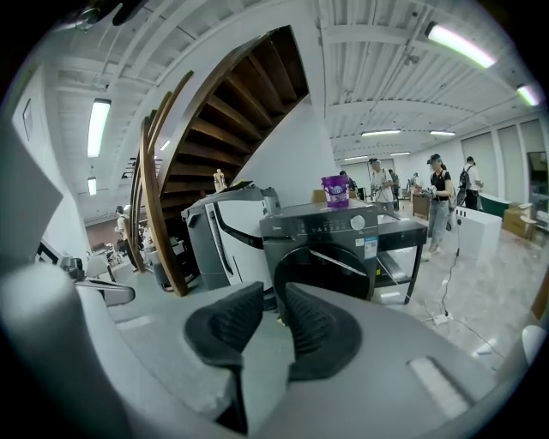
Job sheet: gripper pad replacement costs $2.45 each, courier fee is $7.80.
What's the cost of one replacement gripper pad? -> One replacement gripper pad costs $2.45.
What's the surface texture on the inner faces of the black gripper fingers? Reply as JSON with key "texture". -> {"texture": "ridged"}
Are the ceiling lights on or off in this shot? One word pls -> On
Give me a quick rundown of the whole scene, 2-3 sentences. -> Wide fisheye view of a bright indoor space with white walls and ceiling, with black gripper fingers in the foreground. A dark grey front-loading machine with a purple tub on top sits ahead, next to a white-and-grey appliance and a curving wooden staircase. Several people are standing in the background on the right, near white furniture and cardboard boxes.
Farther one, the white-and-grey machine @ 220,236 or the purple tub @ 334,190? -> The farther one is the white-and-grey machine.
